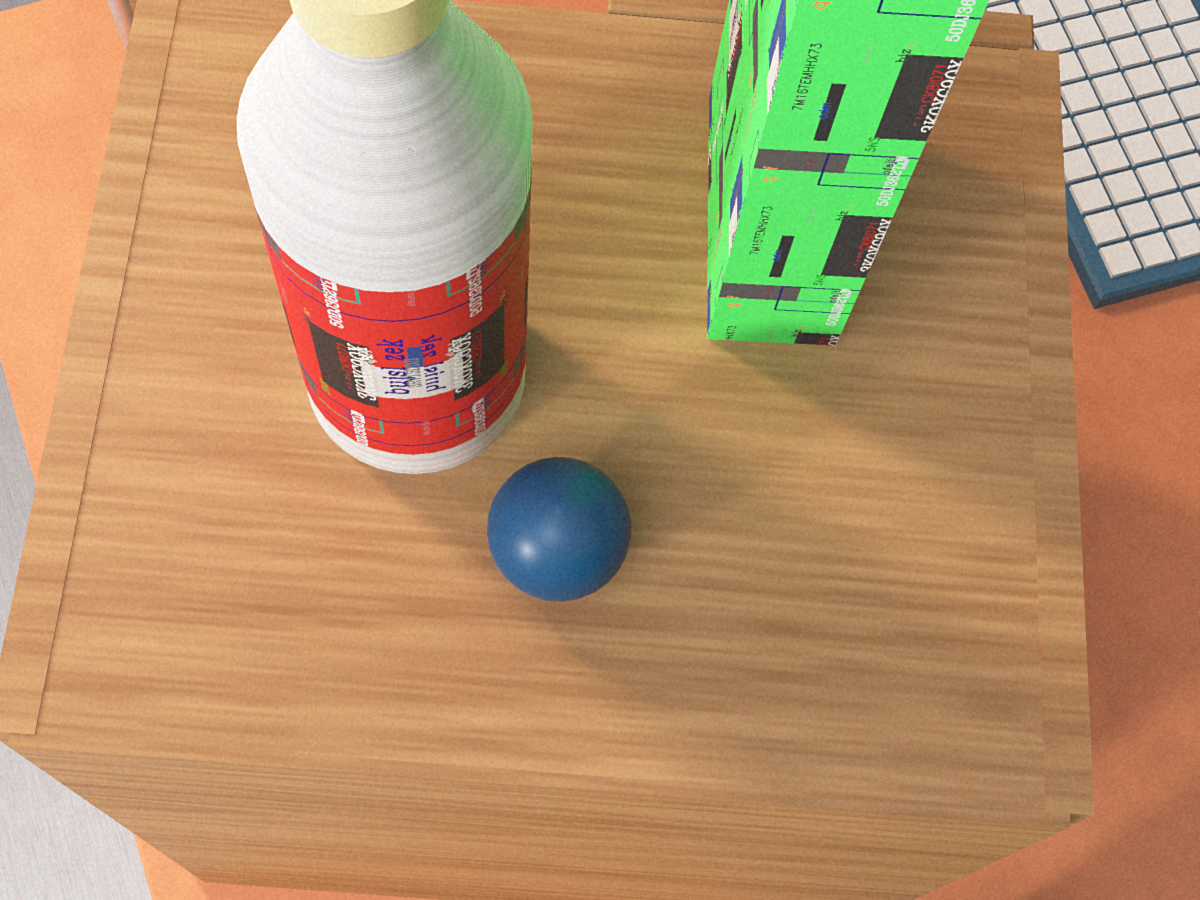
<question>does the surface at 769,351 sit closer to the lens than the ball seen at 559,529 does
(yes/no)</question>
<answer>No</answer>
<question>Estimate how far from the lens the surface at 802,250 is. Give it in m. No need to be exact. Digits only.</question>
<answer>0.43</answer>
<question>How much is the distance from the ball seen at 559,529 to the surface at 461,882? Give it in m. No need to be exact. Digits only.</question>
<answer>0.27</answer>
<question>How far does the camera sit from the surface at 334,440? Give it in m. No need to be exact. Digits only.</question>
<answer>0.46</answer>
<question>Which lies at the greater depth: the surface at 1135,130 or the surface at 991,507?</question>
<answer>surface at 1135,130</answer>
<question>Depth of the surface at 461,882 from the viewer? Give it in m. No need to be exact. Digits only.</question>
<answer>0.64</answer>
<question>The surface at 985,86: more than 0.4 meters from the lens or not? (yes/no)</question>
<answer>Yes</answer>
